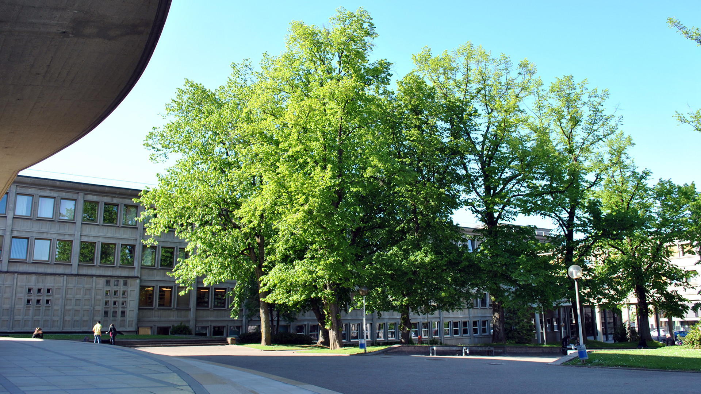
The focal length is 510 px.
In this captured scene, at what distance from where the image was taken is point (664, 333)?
62531 millimetres

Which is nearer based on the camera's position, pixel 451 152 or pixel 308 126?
pixel 308 126

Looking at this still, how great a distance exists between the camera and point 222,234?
92.6ft

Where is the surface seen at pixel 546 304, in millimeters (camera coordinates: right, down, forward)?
(10408, 5683, 26922)

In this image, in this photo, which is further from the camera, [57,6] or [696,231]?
[696,231]

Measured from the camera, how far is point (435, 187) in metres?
27.4

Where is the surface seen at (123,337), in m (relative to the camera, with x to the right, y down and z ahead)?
(-14.61, 9.06, 32.69)

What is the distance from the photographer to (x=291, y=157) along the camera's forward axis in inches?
1014

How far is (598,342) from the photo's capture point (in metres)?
37.7

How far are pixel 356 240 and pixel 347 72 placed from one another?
934 centimetres

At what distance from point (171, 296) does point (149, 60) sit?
37.5 metres

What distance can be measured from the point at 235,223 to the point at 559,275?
18300 millimetres

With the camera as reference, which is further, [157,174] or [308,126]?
[157,174]

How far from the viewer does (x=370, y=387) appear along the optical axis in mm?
12094

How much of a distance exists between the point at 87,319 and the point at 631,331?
1908 inches

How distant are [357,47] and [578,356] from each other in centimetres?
1798

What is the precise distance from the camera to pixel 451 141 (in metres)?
29.0

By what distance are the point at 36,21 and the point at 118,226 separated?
3645 cm

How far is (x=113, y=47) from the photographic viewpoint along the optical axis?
7.75 m

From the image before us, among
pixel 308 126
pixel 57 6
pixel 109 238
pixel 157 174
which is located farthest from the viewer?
pixel 109 238

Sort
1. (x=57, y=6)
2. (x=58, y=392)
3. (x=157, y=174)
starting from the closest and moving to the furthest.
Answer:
(x=57, y=6), (x=58, y=392), (x=157, y=174)

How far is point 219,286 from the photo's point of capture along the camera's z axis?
4500 cm

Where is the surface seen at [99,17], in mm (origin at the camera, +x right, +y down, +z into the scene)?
(-3475, -2484, 7027)
